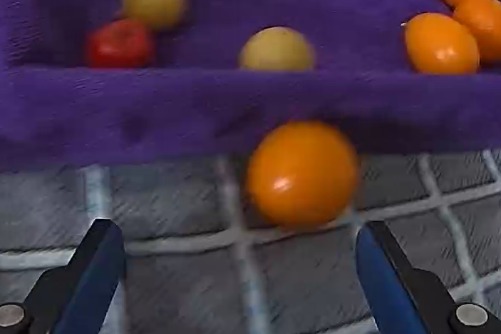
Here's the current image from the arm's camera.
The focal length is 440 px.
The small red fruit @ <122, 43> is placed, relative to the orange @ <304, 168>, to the left in this shot.
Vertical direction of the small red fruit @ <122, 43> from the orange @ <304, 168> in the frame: up
